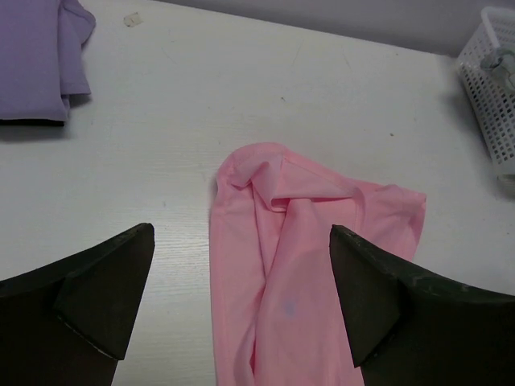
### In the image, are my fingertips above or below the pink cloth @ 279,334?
above

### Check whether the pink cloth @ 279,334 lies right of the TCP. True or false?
true

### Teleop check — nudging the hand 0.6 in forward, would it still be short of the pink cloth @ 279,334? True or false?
true

